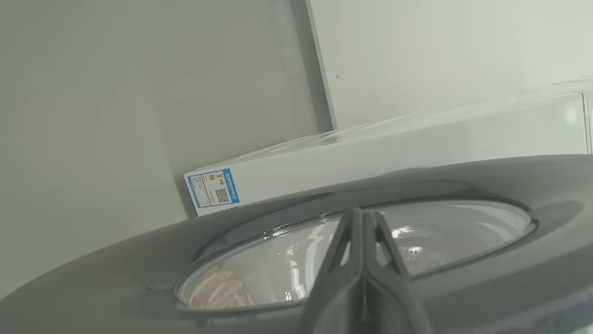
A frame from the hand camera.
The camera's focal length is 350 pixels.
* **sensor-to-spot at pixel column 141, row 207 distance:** 62.8 centimetres
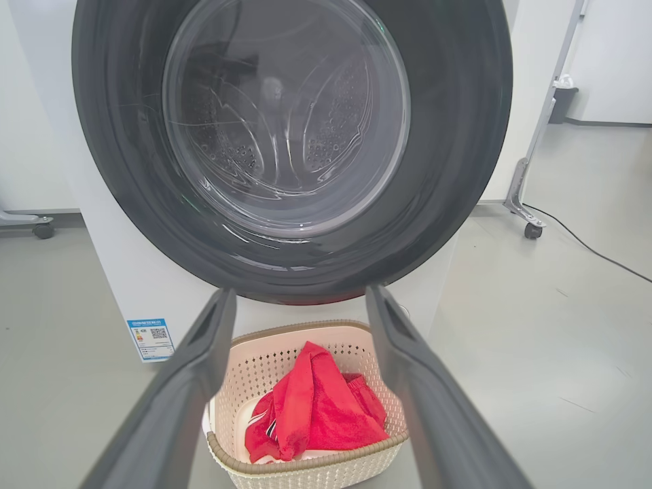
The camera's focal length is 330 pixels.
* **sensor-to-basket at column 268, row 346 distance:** 53.2 centimetres
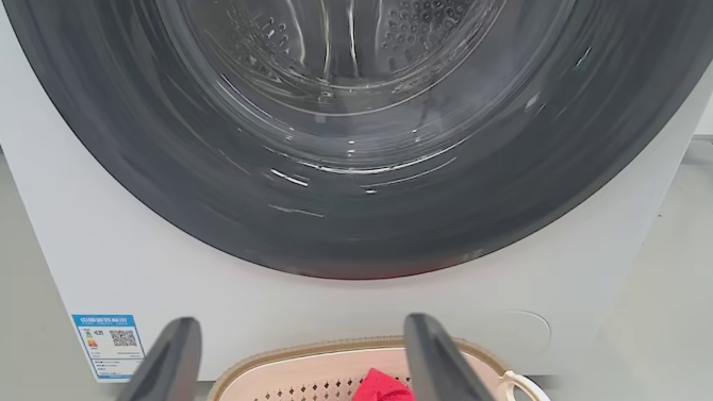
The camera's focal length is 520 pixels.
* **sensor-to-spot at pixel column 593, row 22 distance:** 37.8 centimetres
